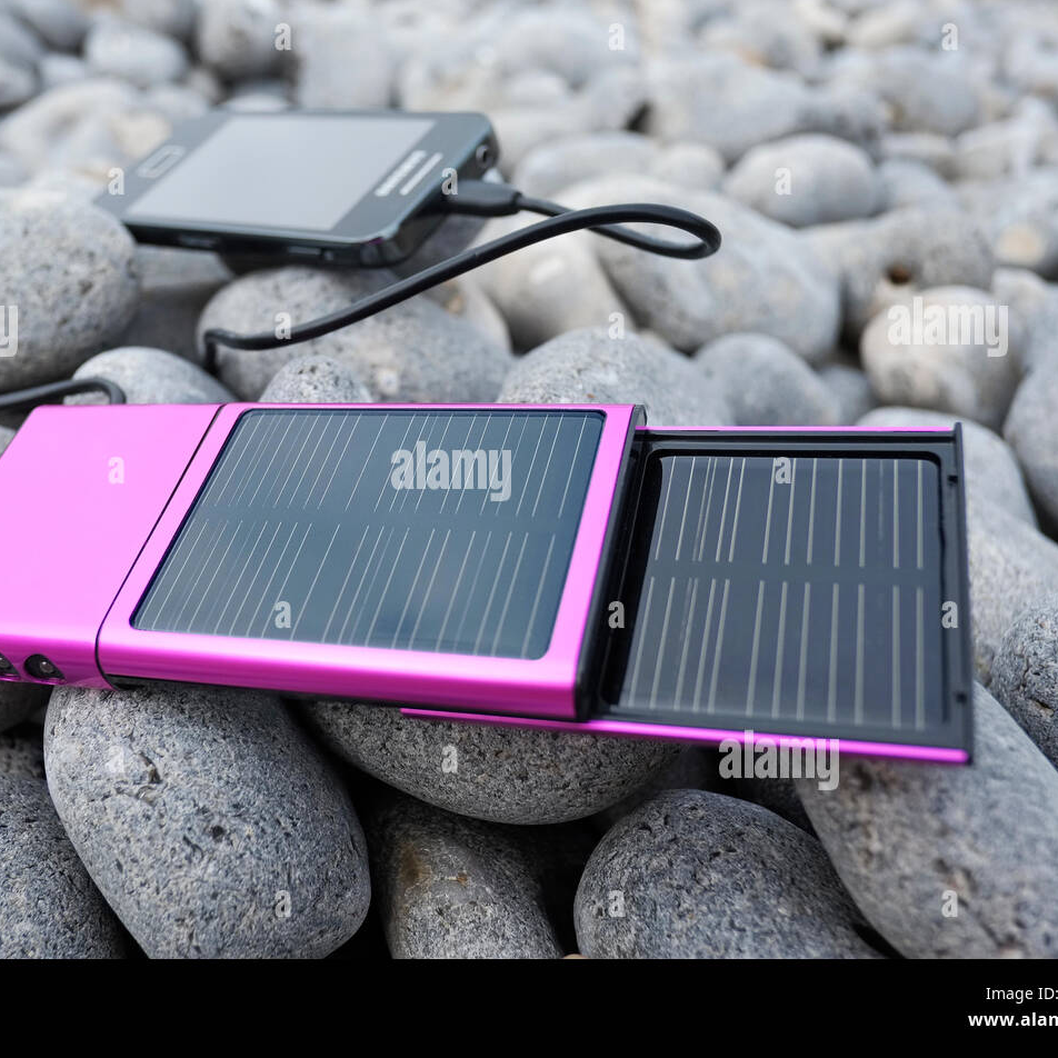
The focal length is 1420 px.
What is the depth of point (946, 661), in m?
0.21
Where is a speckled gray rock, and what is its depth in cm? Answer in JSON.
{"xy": [488, 764], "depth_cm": 26.3}
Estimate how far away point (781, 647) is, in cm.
22.0
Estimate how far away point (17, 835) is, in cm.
27.9
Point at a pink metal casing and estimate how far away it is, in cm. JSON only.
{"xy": [377, 664], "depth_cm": 22.7}
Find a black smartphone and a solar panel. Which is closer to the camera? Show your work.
Black smartphone: at (302, 182), depth ≈ 37.8 cm
Solar panel: at (382, 529), depth ≈ 25.0 cm
Depths: 25.0 < 37.8
Closer: solar panel
